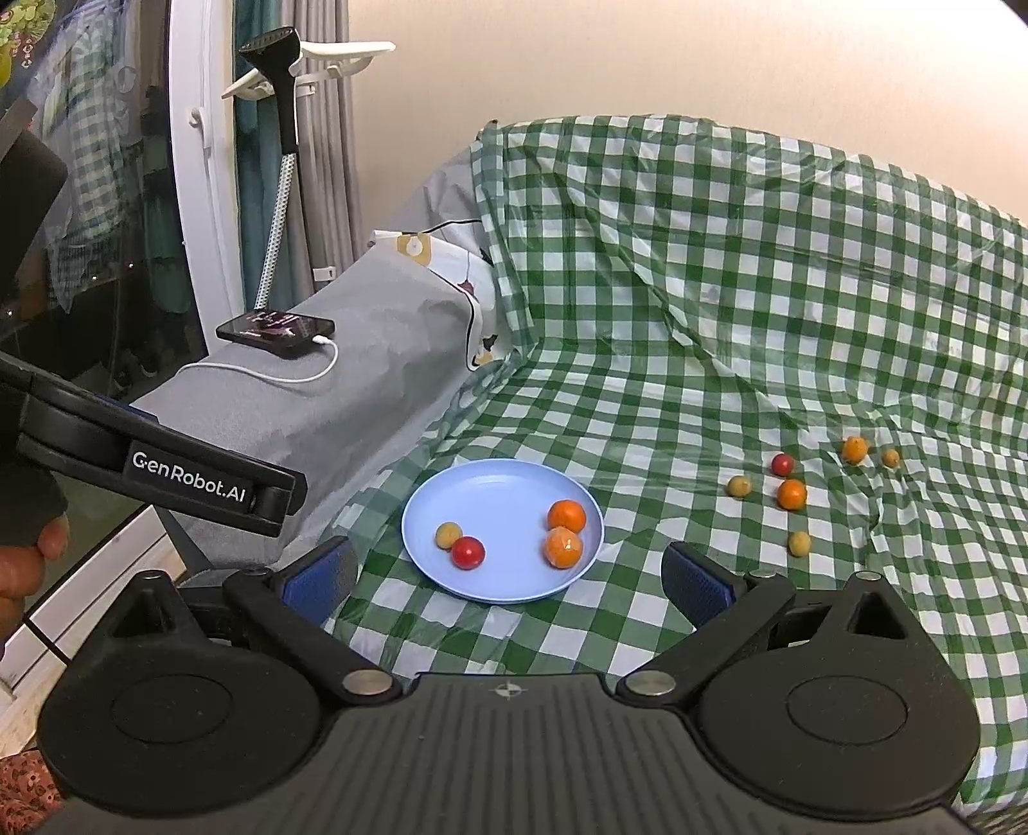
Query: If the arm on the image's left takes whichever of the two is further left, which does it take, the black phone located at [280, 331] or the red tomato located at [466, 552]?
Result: the black phone
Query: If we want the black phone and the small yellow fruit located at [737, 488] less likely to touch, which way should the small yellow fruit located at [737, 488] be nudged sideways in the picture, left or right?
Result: right
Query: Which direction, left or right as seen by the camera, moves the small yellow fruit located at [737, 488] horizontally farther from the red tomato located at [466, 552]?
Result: right
